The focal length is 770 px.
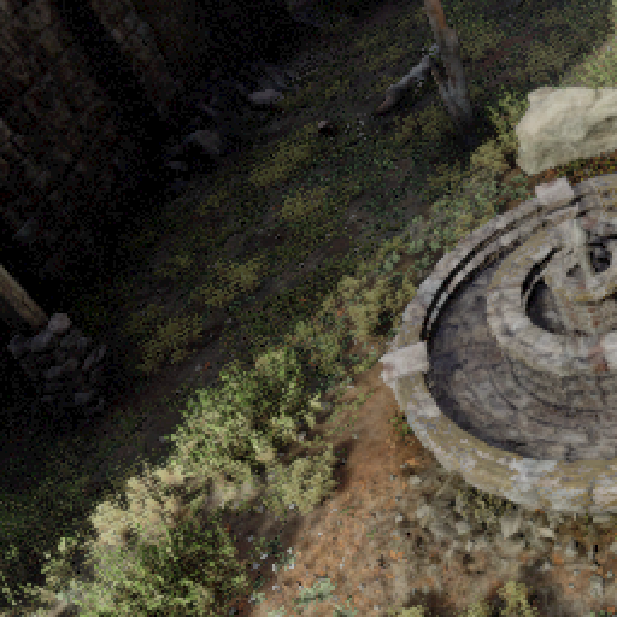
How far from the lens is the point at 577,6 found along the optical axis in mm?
12899

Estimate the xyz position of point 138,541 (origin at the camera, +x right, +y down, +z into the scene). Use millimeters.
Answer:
(-1462, 2157, 8017)

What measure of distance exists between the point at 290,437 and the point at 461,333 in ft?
6.91

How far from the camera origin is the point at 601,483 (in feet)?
18.0

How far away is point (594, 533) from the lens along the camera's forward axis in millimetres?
5707

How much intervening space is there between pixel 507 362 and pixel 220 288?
18.7 feet

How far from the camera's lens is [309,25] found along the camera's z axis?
2173 centimetres

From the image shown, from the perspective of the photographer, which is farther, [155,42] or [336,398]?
[155,42]

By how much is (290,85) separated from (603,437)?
1428cm

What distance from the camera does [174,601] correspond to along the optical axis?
681cm

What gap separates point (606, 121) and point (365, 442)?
5.13 meters

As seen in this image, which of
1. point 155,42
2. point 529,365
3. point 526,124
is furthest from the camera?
point 155,42

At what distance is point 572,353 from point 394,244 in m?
4.33

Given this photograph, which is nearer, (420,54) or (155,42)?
(420,54)

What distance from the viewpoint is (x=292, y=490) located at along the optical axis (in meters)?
7.70

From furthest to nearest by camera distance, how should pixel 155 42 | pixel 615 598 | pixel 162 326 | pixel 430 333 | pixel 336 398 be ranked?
pixel 155 42 > pixel 162 326 > pixel 336 398 > pixel 430 333 > pixel 615 598

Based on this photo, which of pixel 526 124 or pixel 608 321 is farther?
pixel 526 124

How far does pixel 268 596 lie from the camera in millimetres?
6987

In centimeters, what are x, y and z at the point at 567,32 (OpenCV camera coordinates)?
(453, -484, 1254)

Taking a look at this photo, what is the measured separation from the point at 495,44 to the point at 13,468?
10433mm

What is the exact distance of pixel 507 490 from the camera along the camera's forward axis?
232 inches

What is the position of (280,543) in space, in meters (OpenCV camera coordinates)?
(-0.15, 2.07, 7.27)

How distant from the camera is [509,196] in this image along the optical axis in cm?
992
